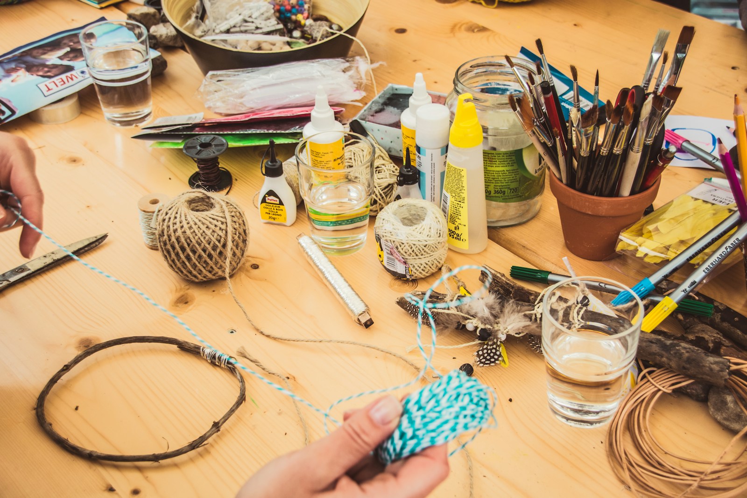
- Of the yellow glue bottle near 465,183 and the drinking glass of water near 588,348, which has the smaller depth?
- The drinking glass of water
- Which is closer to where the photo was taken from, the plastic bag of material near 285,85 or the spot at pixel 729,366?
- The spot at pixel 729,366
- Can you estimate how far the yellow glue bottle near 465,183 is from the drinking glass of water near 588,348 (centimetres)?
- 17.1cm
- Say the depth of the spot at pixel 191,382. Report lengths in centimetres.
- 66.1cm
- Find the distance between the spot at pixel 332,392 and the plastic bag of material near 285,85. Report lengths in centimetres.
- 35.6cm
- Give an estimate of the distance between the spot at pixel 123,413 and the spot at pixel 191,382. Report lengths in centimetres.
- 5.2cm
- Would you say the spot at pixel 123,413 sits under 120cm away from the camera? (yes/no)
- Yes
